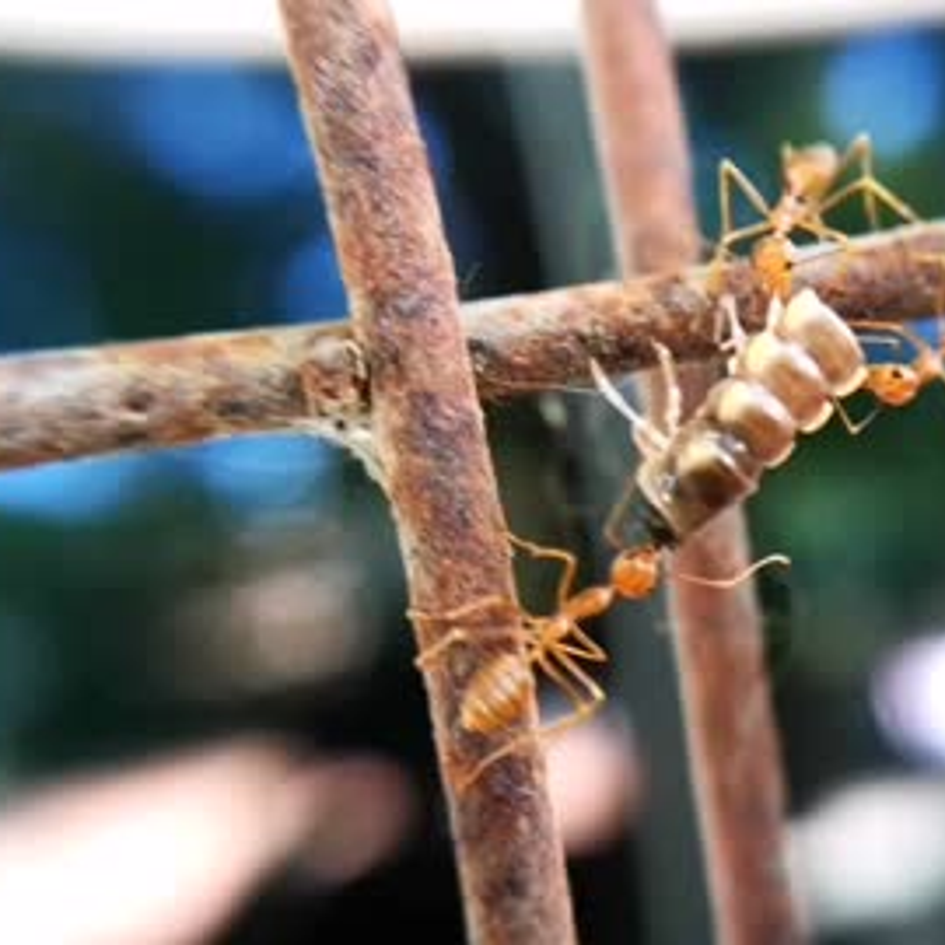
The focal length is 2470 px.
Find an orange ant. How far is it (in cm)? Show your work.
Pixel: (544, 645)
Opposite edges: (460, 708), (782, 558)
Span in pixels = √((782 - 460)² + (708 - 558)²) = 355 px
Real span ≈ 1.1 cm
Distance from the camera = focal length · real span / span in pixels = 2470 · 1.1 / 355 = 7.7 cm
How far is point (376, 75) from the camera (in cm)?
6.4
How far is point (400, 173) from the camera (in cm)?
6.4
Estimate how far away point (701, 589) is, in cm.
7.8
